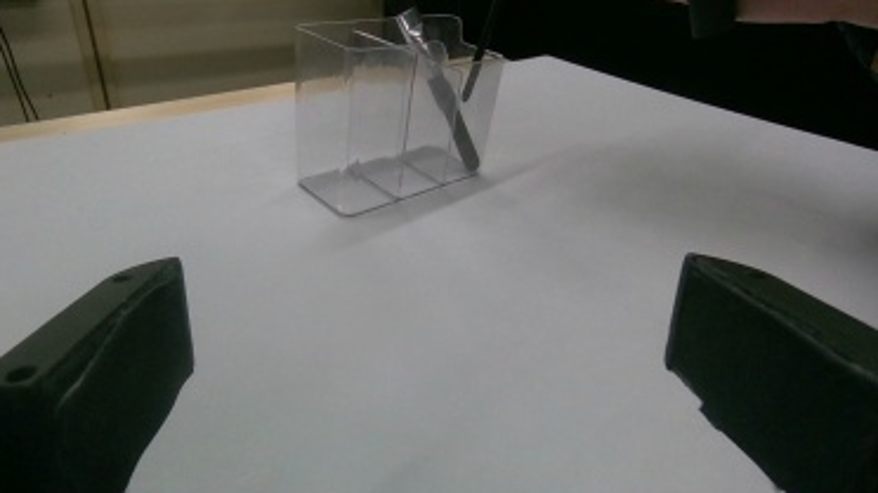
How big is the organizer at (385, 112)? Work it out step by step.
Real size ~ 13.1 cm
Opposite edges: (296, 110), (492, 110)
Size in the image = 492 - 296 = 196 px
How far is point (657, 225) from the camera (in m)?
0.340
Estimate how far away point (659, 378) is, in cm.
22.5
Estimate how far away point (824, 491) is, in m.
0.064
